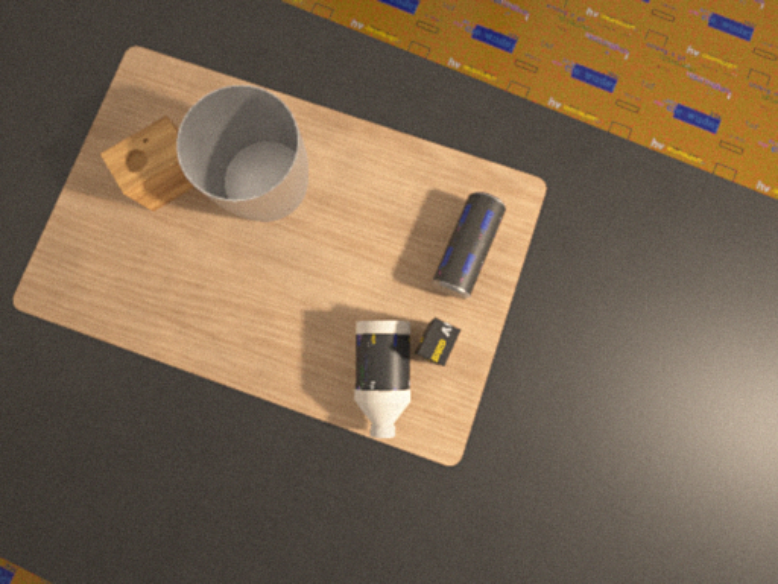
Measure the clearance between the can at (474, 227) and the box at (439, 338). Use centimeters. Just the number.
4.4
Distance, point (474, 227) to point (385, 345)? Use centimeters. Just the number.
18.7
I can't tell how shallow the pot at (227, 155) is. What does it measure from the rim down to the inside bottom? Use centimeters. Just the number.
11.8
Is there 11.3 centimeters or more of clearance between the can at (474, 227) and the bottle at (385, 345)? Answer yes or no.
no
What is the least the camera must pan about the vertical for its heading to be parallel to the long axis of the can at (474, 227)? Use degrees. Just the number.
26
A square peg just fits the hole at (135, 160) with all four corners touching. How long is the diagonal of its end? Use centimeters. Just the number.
3.0
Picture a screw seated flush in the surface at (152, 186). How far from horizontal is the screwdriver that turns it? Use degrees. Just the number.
1
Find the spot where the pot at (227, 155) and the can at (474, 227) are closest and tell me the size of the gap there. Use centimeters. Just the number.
19.9
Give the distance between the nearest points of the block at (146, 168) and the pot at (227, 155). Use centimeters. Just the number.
0.7
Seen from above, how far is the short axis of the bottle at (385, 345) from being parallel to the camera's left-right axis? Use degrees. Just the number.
3
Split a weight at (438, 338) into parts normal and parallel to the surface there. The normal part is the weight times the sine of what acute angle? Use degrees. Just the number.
90
